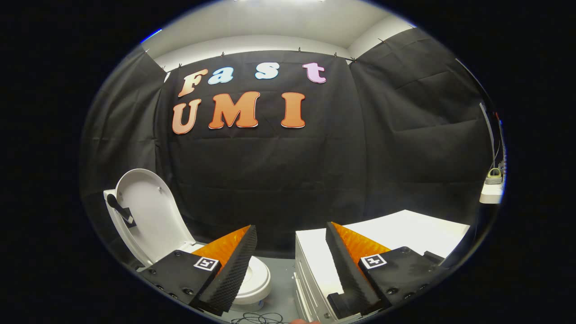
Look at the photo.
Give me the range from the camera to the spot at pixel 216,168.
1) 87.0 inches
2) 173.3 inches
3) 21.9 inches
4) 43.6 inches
4

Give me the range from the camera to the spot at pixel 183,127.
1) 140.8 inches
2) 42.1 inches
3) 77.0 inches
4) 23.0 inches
2

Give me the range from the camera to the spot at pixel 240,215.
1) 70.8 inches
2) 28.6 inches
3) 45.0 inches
3

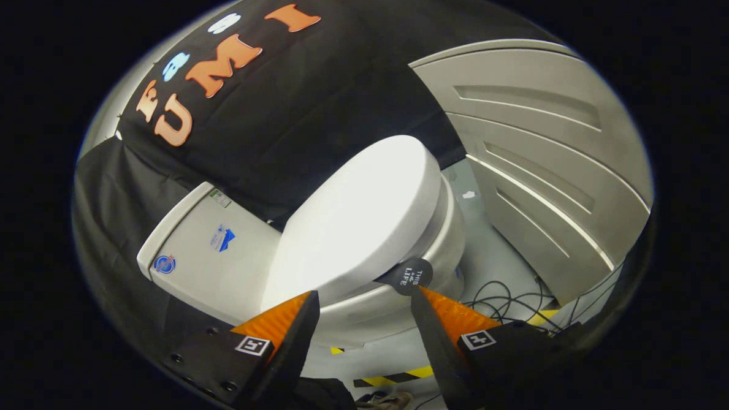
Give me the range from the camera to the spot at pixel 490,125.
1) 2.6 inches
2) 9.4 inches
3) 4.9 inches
2

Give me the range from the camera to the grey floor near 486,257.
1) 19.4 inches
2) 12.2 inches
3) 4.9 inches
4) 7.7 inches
1

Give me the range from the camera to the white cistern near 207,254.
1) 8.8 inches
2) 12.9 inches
2

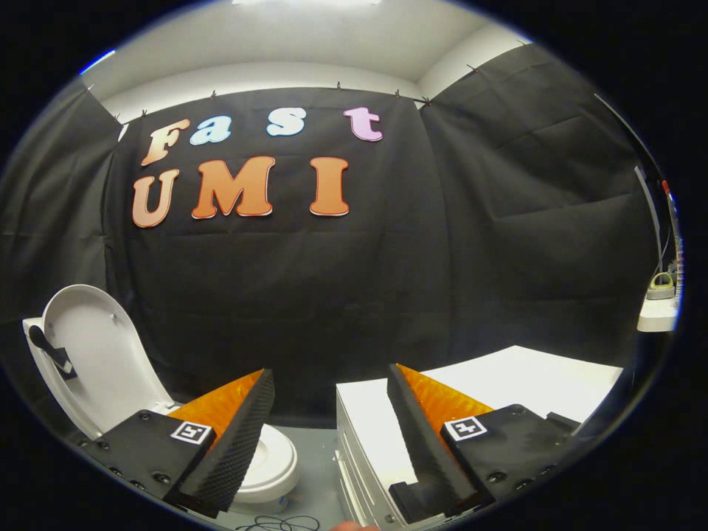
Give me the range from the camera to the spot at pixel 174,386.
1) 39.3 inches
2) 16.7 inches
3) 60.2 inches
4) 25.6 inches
1

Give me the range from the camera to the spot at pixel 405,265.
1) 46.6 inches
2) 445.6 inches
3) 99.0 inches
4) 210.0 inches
1

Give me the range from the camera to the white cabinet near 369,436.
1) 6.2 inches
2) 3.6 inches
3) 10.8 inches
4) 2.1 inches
3

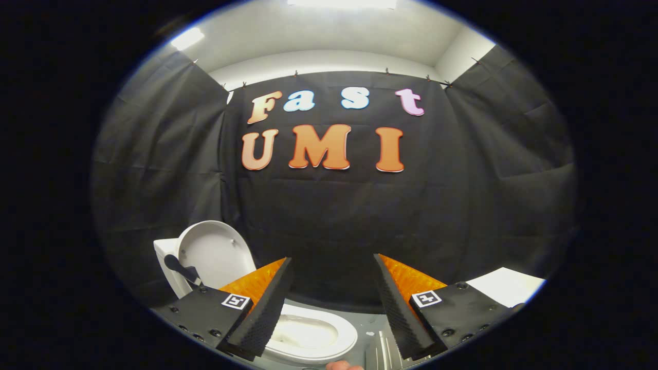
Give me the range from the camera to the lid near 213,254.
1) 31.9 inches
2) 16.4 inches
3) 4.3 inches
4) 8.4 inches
2

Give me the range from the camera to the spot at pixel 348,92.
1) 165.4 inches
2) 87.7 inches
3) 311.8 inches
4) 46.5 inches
4

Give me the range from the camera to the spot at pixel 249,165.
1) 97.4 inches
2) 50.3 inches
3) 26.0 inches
2

